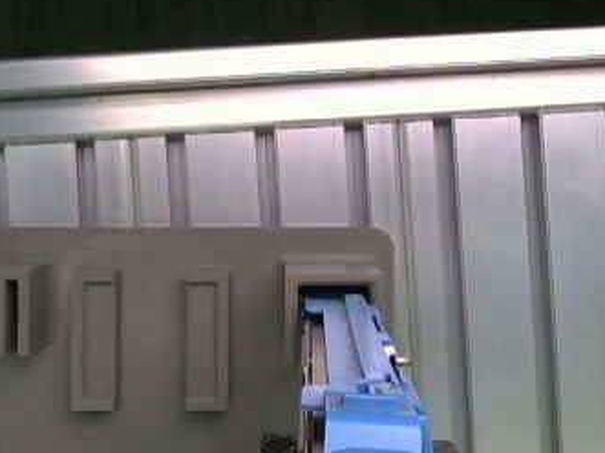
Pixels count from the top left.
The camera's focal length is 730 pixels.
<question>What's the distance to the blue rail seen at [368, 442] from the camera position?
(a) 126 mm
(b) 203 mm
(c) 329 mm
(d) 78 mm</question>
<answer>(a)</answer>
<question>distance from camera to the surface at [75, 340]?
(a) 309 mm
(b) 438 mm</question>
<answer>(a)</answer>
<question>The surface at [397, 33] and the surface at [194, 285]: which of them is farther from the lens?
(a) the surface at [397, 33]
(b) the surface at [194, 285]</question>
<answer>(a)</answer>
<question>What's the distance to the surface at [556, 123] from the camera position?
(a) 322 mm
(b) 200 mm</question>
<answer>(a)</answer>
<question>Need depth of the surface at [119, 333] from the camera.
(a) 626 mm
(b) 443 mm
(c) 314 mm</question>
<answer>(c)</answer>
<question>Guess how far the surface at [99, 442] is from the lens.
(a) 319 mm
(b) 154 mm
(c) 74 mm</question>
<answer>(a)</answer>
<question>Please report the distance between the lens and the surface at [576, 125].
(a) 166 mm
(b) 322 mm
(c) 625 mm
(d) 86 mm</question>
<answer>(b)</answer>
